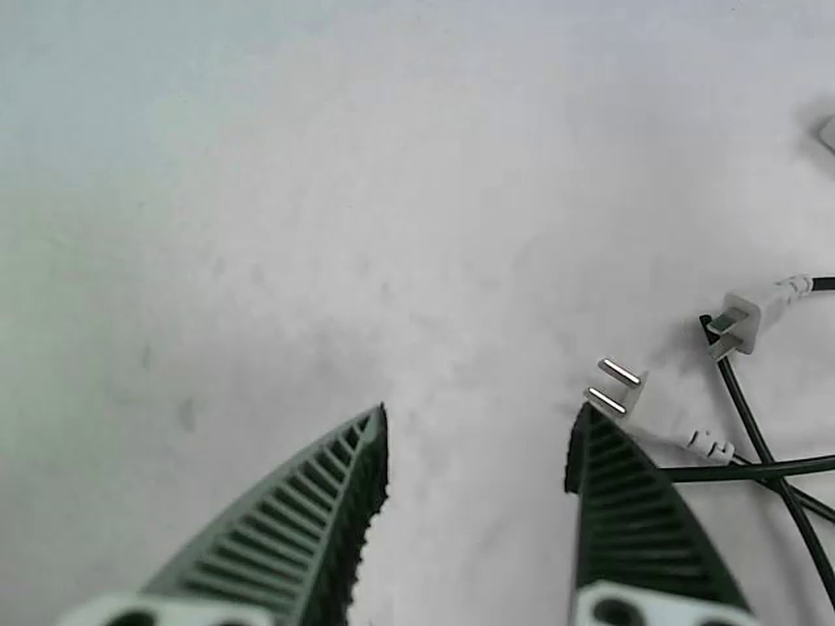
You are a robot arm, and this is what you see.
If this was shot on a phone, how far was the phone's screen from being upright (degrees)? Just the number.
66
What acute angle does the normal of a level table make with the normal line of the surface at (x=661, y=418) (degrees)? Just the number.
12
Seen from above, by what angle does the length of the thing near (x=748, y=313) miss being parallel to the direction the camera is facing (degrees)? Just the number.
44
